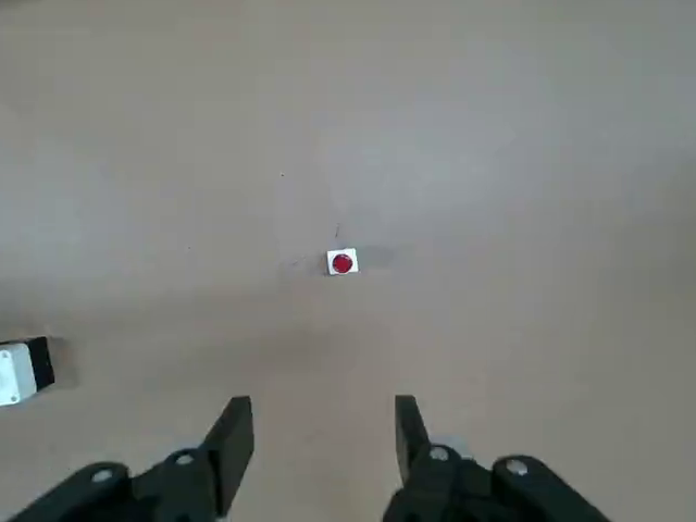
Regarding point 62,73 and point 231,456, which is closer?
point 231,456

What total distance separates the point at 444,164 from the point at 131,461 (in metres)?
0.620

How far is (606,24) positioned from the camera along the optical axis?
554 millimetres

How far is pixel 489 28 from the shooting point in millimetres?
555

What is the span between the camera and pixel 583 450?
608 millimetres

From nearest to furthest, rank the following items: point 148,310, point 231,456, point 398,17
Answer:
point 231,456
point 398,17
point 148,310

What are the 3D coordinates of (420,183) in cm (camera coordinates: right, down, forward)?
(9.7, -10.9, 57.4)

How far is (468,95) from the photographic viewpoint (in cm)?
56.3

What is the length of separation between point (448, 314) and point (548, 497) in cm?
51.3

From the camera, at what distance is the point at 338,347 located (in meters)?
0.596

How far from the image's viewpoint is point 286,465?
61.2cm

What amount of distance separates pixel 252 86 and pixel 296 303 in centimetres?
30.1

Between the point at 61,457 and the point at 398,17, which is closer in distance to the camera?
the point at 398,17

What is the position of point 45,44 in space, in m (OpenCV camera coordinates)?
(-0.407, -0.293, 0.560)

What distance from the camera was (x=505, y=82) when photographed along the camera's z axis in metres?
0.562

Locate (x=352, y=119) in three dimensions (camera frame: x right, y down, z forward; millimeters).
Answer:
(5, -194, 567)

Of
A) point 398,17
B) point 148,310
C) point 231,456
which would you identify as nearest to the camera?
point 231,456

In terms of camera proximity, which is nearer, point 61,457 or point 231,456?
point 231,456

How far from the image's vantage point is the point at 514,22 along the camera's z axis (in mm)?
555

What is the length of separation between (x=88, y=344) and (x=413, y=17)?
0.637 metres

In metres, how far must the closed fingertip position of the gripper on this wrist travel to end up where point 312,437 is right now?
0.496

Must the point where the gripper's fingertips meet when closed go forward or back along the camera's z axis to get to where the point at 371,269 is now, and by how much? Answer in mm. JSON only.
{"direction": "forward", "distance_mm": 429}

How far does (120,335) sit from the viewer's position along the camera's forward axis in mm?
596

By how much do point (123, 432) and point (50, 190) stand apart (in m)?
0.358

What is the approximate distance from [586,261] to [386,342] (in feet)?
0.986

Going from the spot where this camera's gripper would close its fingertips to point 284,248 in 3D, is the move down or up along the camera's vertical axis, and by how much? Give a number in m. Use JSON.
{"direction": "up", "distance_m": 0.075}

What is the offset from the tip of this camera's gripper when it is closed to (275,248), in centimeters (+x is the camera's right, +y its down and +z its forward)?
(-9.3, -7.5, 42.8)
